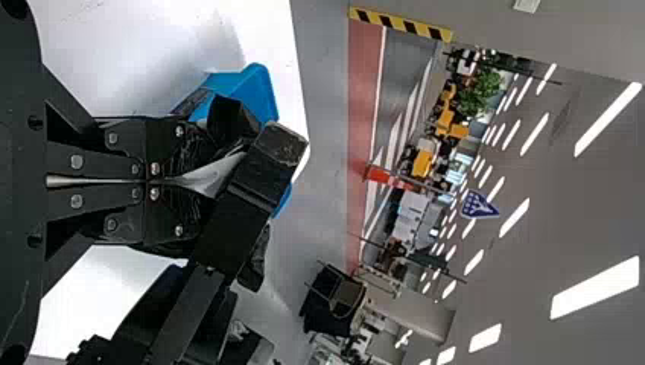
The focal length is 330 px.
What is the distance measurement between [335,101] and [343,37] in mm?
569

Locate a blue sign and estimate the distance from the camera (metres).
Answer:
(478, 204), 4.514 metres

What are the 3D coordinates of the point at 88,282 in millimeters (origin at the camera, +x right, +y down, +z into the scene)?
(-289, 125, 402)

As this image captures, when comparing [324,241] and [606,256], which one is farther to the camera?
[324,241]

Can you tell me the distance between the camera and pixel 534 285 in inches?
154.39

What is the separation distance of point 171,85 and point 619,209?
3.955 meters

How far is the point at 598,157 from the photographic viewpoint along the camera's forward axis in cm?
374.4

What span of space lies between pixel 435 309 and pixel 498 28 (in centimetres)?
603.4

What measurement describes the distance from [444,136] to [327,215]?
6334mm

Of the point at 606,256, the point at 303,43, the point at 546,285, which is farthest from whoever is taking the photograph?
the point at 546,285

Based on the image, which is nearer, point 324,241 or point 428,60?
point 324,241

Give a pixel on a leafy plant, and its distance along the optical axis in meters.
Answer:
[481, 90], 9.213 meters

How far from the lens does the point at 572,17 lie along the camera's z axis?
6.077 feet

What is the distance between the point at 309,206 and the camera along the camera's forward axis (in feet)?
11.516

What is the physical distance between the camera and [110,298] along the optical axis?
441 millimetres

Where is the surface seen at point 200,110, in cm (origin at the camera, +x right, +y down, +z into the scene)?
(-14.2, -8.3, 38.1)

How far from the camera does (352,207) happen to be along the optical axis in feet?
17.226

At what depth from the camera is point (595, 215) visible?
3.346 m

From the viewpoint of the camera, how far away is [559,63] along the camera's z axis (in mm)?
2060
